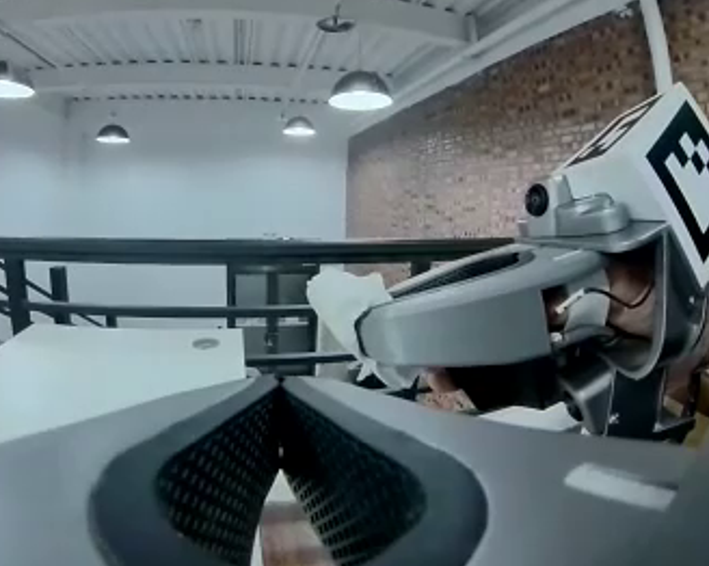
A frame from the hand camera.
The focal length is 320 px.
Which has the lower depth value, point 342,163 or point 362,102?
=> Point 362,102.
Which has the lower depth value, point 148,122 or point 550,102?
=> Point 550,102.
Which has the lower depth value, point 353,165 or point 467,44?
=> Point 467,44.
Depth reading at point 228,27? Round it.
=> 272 centimetres.
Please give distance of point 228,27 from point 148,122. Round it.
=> 275 centimetres.
